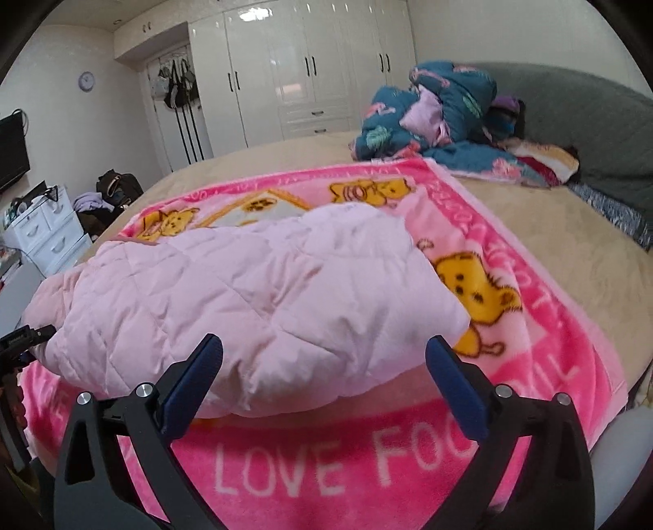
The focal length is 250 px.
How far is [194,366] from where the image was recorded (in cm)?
8.7

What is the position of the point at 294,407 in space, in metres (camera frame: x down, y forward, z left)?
(0.096, 0.153, 0.021)

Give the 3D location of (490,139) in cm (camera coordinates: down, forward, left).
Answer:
(-62.1, 89.6, -80.5)

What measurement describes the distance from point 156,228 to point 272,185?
37.8cm

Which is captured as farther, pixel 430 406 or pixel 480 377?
pixel 430 406

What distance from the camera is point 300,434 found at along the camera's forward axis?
18.8cm

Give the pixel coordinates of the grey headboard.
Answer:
[579,118]

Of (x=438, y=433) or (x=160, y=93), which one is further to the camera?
(x=160, y=93)

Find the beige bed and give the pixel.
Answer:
(571, 228)

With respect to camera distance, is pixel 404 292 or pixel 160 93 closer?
pixel 404 292

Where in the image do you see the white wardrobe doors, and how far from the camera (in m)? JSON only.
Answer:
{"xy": [314, 69], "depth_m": 1.989}

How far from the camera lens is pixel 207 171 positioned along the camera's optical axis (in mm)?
1204

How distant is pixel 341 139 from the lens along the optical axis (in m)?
1.361

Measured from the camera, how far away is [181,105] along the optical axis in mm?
2329

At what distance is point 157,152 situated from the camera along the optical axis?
265.9 centimetres

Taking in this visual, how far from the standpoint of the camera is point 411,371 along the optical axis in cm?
22.3

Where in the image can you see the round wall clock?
[86,80]

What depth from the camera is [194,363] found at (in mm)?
88

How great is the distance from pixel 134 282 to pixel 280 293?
18.4 cm

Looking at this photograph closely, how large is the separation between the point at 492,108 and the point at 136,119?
11.986 feet

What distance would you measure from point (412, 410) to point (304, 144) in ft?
4.783
